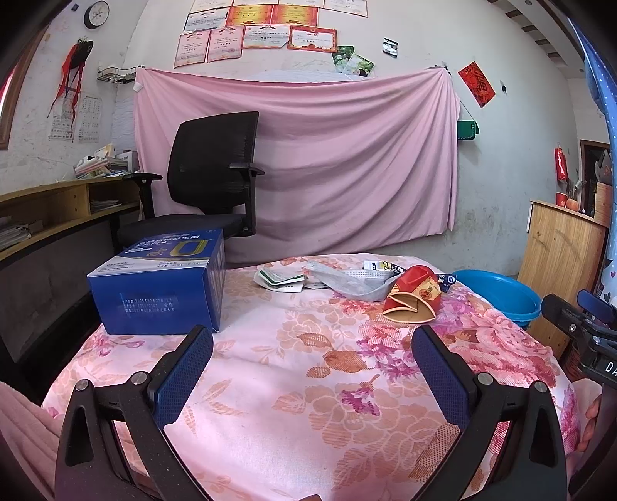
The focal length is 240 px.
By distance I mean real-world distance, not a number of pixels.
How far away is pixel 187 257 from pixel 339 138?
1.122 m

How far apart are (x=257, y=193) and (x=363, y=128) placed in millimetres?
664

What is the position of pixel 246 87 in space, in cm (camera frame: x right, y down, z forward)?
(-31.6, -87.2, 93.2)

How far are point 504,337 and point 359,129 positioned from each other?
1.203m

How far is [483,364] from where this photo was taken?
158 millimetres

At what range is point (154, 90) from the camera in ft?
2.630

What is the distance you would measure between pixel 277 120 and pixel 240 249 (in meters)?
0.686

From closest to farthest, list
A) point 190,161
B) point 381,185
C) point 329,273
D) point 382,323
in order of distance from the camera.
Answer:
point 382,323
point 329,273
point 190,161
point 381,185

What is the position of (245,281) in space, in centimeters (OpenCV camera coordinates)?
(-9.6, 3.3, 34.7)

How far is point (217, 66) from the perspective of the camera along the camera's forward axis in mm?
903

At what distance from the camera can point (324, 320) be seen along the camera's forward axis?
0.252 meters

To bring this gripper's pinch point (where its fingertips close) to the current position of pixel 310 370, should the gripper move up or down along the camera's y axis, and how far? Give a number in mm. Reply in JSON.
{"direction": "down", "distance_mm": 53}

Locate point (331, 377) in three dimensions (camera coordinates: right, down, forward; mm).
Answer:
(17, 91, 168)

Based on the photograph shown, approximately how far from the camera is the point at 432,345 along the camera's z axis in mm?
85

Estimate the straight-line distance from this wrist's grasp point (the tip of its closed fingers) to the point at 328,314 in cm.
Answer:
13.6

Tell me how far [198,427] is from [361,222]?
1.214 meters

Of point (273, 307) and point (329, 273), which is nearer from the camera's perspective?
point (273, 307)

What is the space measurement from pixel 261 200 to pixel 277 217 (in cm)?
11.7

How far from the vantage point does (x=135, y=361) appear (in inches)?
6.04

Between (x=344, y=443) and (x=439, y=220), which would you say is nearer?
(x=344, y=443)

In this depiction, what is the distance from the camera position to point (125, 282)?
17.9cm

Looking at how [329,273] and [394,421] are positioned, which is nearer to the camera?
[394,421]

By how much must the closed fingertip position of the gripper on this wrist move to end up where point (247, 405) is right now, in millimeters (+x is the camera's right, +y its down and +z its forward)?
(-41, 61, 1)

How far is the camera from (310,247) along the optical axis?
1247 mm

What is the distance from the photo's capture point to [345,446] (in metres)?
0.105

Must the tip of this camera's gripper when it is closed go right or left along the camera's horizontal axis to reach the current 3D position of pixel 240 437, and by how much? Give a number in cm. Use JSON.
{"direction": "left", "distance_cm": 4.2}

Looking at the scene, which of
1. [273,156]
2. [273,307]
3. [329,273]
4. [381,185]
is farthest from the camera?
[381,185]
